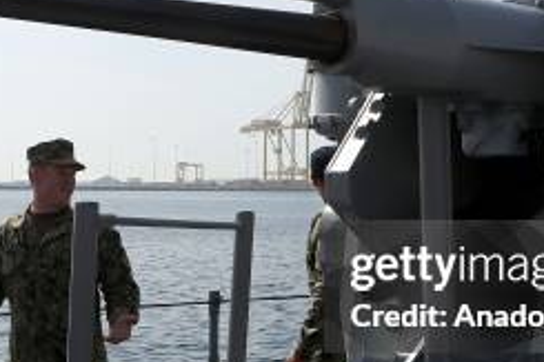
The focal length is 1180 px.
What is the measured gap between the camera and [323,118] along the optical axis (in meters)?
3.50

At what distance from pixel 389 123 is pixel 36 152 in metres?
1.81

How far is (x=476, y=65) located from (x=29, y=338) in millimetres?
2302

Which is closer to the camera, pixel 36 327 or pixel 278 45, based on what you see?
pixel 278 45

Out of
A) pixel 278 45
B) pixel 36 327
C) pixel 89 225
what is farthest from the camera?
pixel 36 327

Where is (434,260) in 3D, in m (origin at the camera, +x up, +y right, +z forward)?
(-0.18, 0.36, 2.68)

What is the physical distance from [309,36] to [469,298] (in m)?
0.95

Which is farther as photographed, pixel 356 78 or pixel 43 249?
pixel 43 249

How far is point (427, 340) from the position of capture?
2700mm

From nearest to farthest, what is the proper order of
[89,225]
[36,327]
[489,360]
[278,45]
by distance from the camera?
[278,45] < [489,360] < [89,225] < [36,327]

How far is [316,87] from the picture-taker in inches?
144

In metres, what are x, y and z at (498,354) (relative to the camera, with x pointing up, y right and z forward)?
(-0.40, 0.52, 2.77)

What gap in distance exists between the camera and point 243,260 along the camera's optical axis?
13.2 feet

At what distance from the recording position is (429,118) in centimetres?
259

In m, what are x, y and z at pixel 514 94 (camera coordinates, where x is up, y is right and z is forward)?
(0.19, 0.52, 2.57)

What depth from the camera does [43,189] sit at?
14.1 feet

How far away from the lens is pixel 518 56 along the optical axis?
8.30 feet

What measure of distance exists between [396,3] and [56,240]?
2272 millimetres

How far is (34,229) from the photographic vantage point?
4310mm

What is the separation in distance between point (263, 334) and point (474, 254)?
14789 mm

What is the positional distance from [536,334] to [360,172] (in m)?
0.57

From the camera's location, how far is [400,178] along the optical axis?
9.53 ft

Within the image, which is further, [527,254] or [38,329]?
[38,329]
